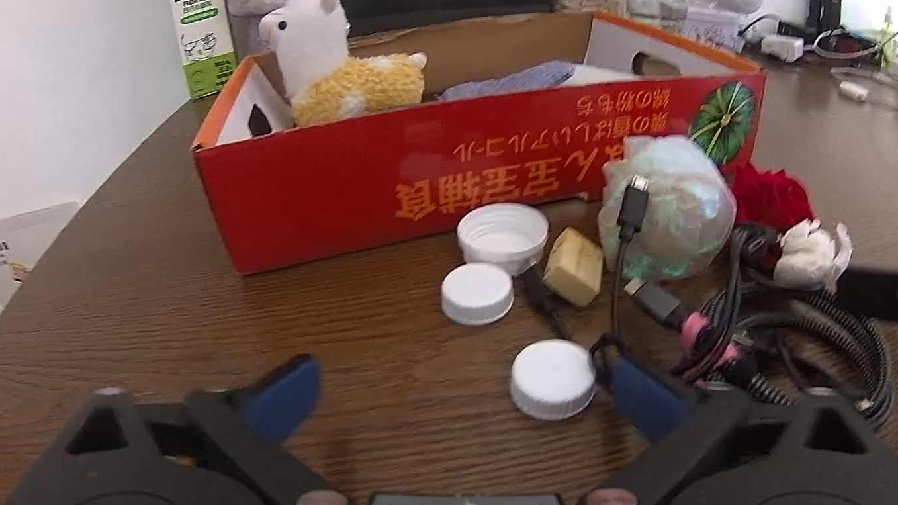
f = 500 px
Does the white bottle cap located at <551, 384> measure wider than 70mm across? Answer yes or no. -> no
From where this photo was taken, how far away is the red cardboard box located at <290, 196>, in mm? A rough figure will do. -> 213
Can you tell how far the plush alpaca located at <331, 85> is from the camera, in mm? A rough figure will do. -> 333
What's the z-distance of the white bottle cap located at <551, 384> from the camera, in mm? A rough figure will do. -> 157
